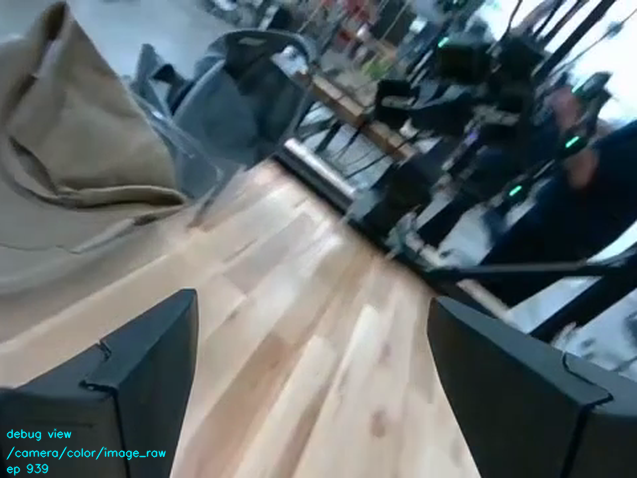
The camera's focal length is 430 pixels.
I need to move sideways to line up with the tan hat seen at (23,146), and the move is twenty-three centimetres to the left.
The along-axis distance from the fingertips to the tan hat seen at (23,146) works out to twenty-six centimetres.
